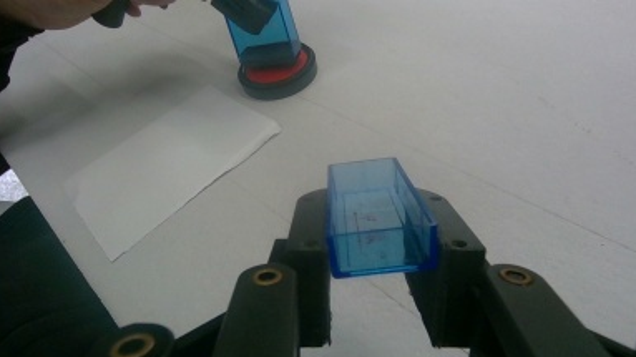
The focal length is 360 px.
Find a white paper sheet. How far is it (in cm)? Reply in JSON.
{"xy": [138, 185], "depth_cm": 26.9}
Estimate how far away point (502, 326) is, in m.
0.061
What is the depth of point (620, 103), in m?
0.234
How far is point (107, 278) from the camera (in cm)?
22.5
